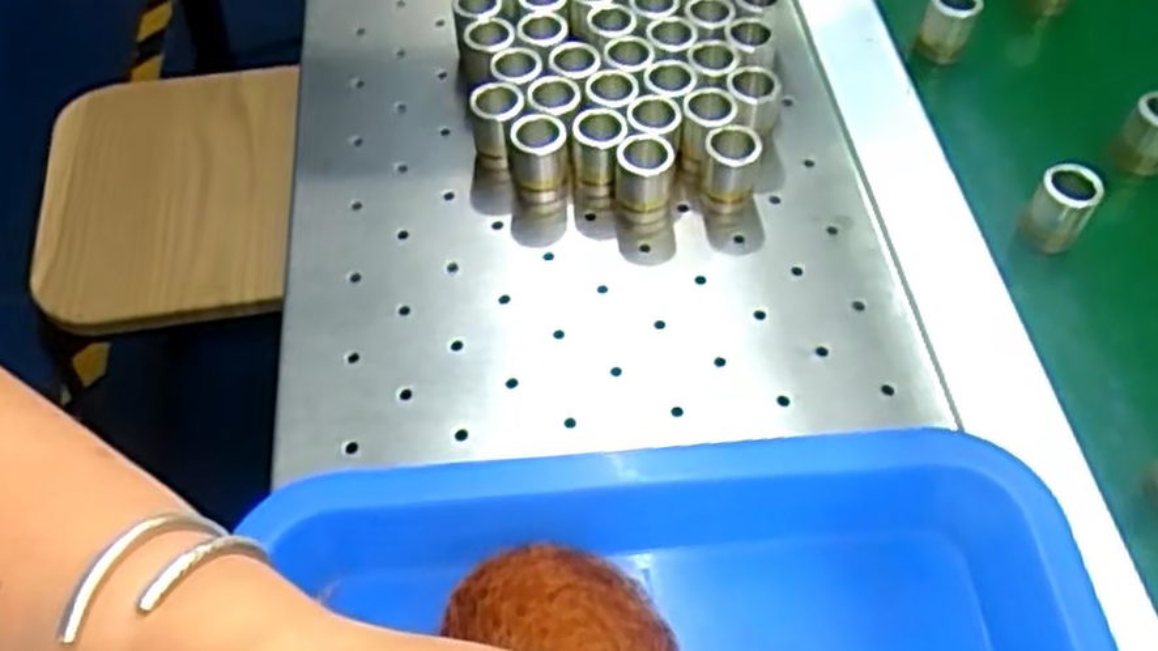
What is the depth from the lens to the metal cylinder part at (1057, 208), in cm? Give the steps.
Edge pixels: (1087, 166), (1033, 247)
True size across the view ≈ 4.0 cm
Size in pixels = √((1087 - 1033)² + (247 - 166)²) = 97 px
Focal length ≈ 1000 px
Distance from the camera = focal length × true size / size in pixels = 1000 × 4.0 / 97 = 41.2 cm
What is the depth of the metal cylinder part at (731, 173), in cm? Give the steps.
Edge pixels: (736, 124), (726, 222)
True size across the view ≈ 4.1 cm
Size in pixels = √((736 - 726)² + (222 - 124)²) = 99 px
Distance from the camera = focal length × true size / size in pixels = 1000 × 4.1 / 99 = 41.4 cm
